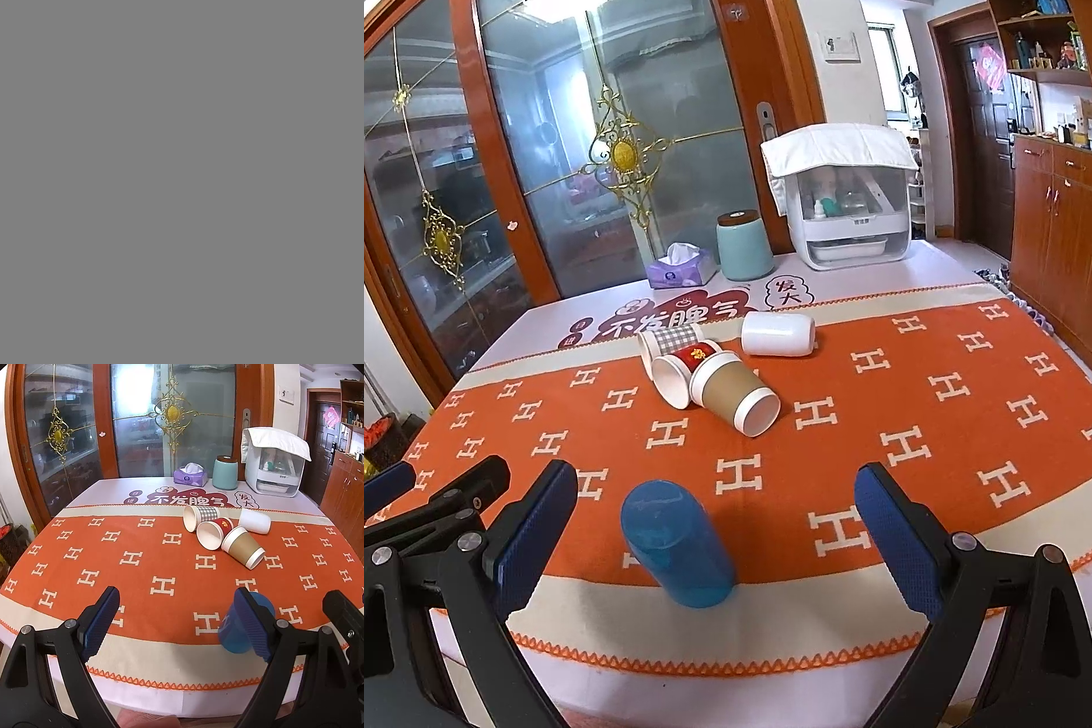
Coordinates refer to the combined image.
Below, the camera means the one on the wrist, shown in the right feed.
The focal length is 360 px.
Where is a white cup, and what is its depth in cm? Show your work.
Pixel: (777, 334)
Edge pixels: (741, 333), (815, 335)
Span in the image = sqrt((815 - 741)**2 + (335 - 333)**2) = 74 px
Real span ~ 10.0 cm
Distance = focal length * real span / span in the image = 360 * 10.0 / 74 = 48.6 cm
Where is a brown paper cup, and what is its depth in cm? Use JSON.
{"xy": [734, 392], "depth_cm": 37.7}
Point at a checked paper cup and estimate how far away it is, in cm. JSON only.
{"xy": [669, 339], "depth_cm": 49.5}
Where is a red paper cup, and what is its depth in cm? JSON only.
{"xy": [685, 366], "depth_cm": 43.1}
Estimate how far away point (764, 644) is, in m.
0.21
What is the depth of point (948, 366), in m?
0.40
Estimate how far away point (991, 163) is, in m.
2.06
